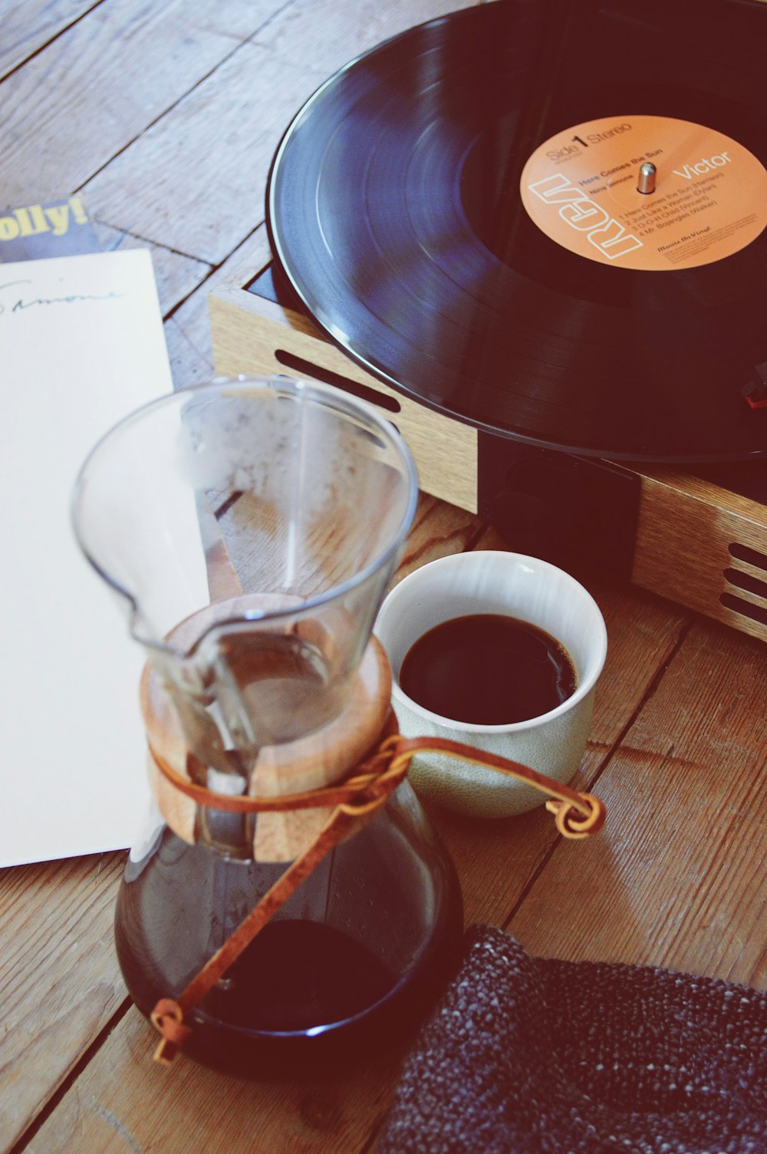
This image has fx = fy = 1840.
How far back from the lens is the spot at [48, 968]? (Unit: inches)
Approximately 24.0 inches.

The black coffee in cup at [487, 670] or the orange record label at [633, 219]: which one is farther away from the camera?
The orange record label.

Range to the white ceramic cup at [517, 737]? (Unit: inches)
Approximately 23.0 inches.

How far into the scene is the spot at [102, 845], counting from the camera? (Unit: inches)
Approximately 24.9 inches.

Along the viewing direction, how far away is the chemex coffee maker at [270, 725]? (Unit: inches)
Approximately 20.0 inches.

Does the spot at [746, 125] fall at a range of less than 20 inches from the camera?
No.

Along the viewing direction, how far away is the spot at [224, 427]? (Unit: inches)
Approximately 20.8 inches.

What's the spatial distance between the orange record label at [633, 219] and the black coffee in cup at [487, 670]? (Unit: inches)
Approximately 8.6 inches.

